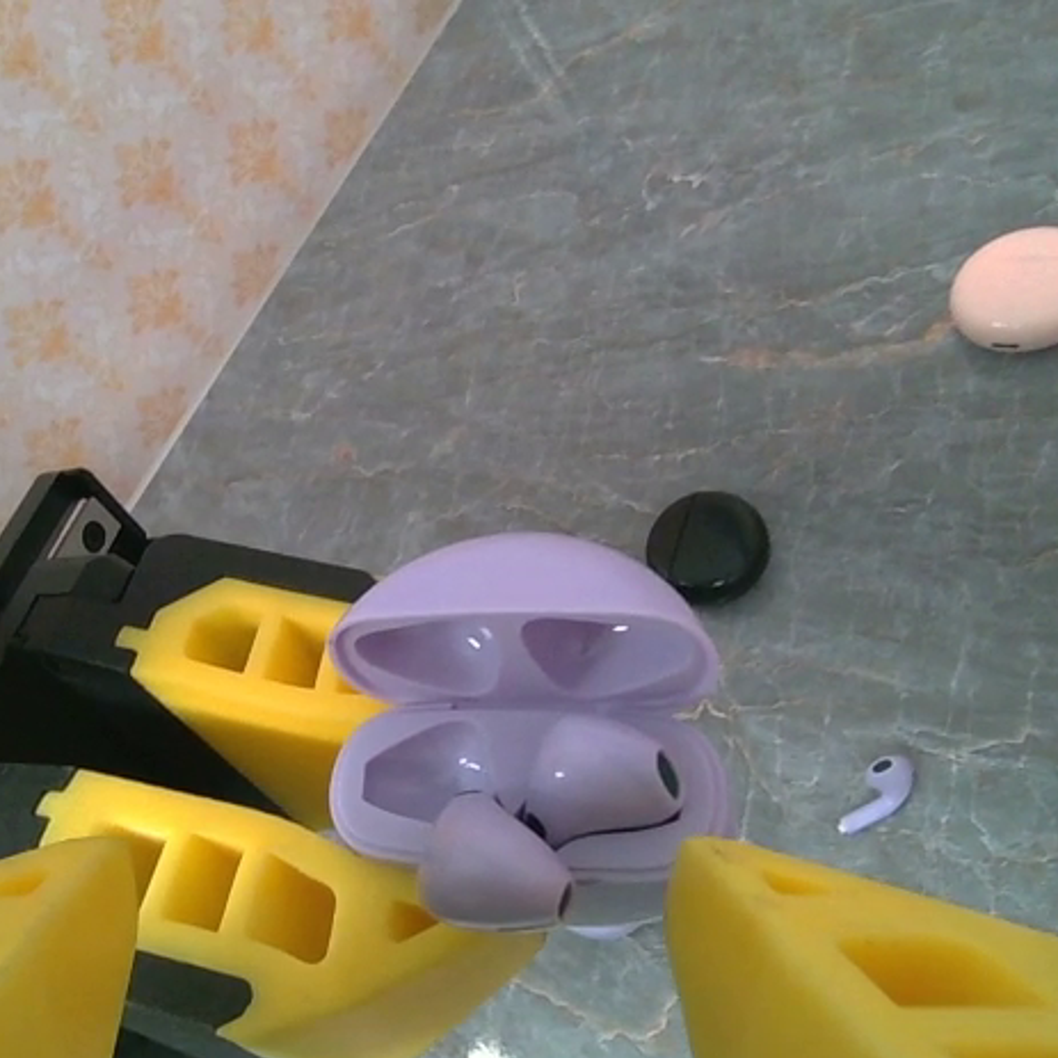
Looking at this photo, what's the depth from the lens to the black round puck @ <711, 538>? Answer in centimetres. Estimated at 36.1 centimetres.
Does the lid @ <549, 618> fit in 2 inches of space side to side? yes
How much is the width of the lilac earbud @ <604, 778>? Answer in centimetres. The lilac earbud @ <604, 778>: about 1.6 centimetres.
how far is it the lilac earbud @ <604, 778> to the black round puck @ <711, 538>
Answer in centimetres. Best guess: 28.5 centimetres.
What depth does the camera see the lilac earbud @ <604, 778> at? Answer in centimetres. Close to 9.8 centimetres.
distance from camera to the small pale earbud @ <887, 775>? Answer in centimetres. It's about 29.7 centimetres away.
